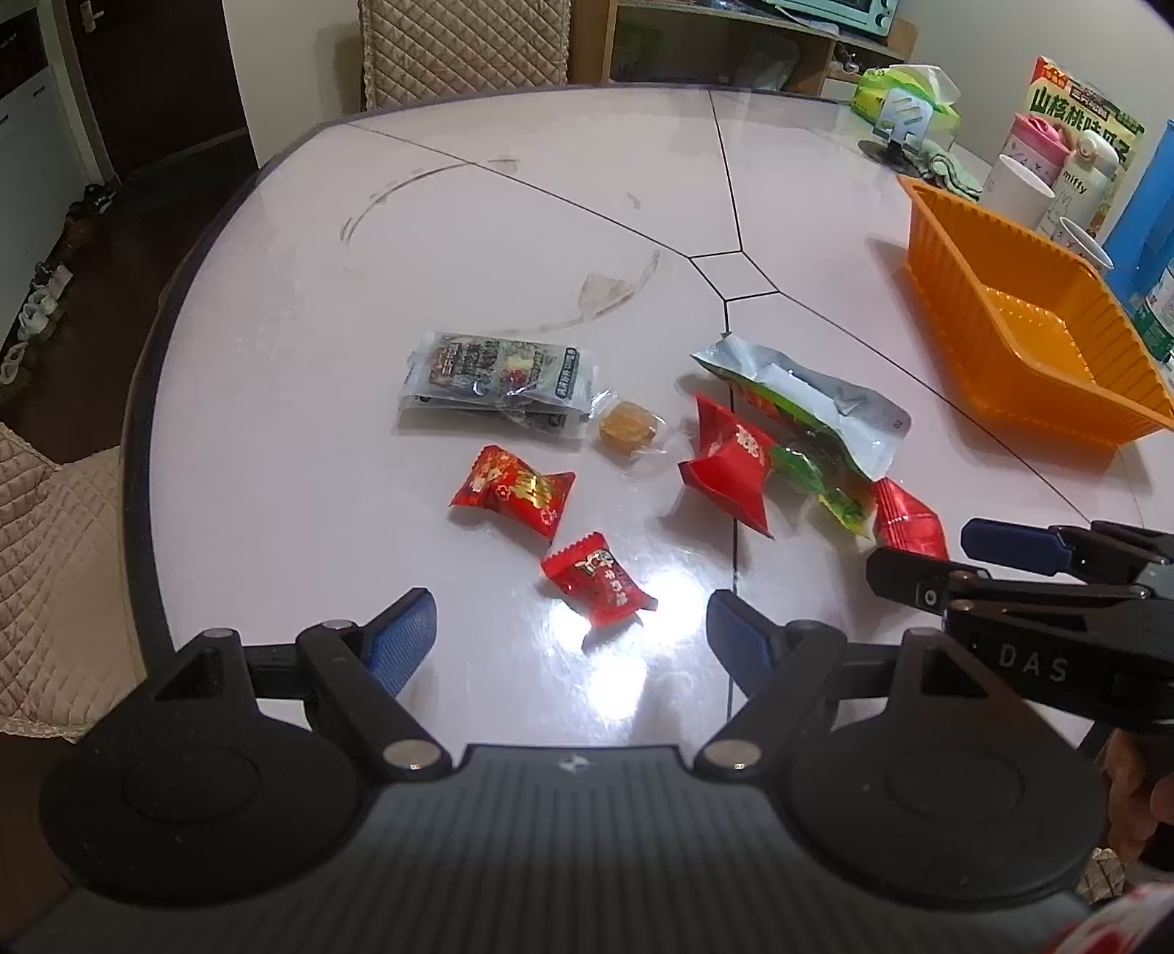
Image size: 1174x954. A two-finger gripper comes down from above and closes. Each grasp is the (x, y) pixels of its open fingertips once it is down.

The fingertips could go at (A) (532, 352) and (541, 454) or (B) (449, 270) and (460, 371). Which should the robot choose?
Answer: A

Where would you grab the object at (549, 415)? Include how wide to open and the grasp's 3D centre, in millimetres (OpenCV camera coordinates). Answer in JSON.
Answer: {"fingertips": [[456, 326], [458, 457]], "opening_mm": 83, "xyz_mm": [-56, -38, 257]}

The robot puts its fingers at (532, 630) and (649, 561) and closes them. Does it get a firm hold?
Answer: Yes

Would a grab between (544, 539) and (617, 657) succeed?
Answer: No

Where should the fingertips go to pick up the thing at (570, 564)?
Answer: [[540, 624], [641, 561]]

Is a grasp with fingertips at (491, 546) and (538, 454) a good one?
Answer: Yes

